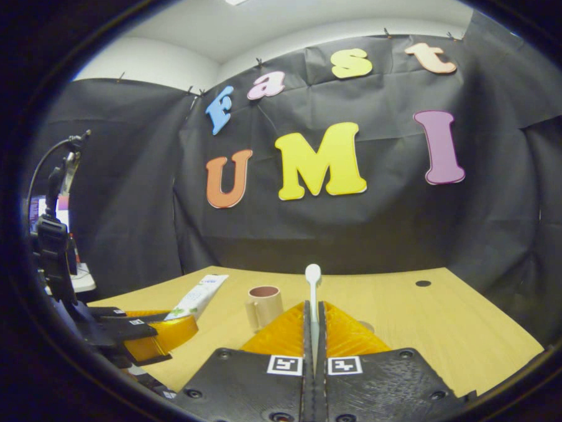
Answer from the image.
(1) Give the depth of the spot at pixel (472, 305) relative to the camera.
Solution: 288 mm
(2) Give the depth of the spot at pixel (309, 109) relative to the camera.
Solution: 790 mm
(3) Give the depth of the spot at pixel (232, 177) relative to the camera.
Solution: 955 mm
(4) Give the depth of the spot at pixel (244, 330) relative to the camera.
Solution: 414 mm
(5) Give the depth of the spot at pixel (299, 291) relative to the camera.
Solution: 631 mm
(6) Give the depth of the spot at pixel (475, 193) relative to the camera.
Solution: 478 mm
